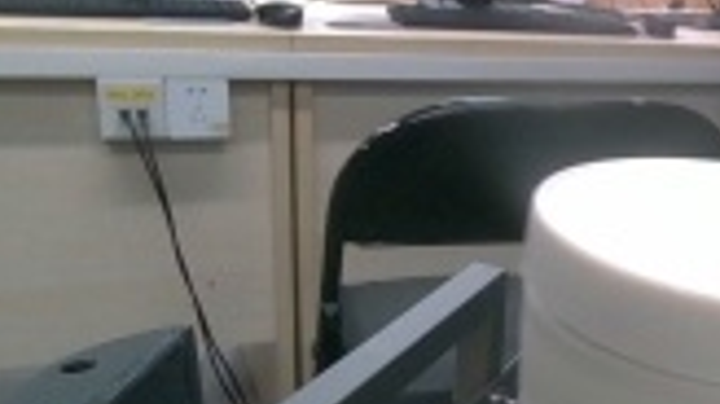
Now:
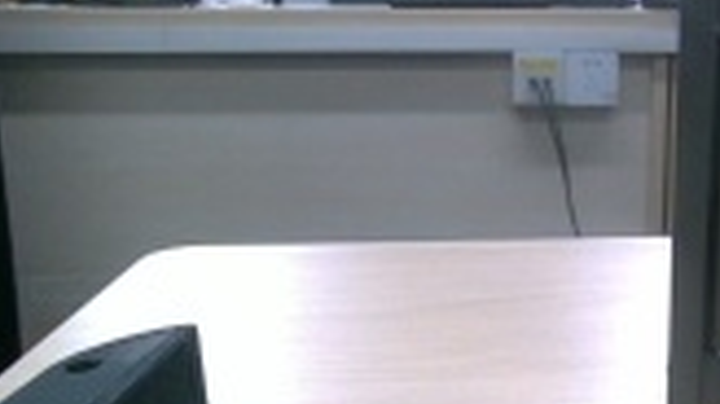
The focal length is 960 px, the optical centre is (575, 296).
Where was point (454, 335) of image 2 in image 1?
out of view
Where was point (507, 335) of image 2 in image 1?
out of view
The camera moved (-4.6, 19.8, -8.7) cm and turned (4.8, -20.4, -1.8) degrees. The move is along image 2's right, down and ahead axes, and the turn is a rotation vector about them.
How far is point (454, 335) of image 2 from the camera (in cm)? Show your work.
Same point in image 1: out of view, so can't triangulate
Estimated depth ≈ 42.5 cm
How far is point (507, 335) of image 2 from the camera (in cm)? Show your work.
Same point in image 1: out of view, so can't triangulate
Estimated depth ≈ 42.4 cm
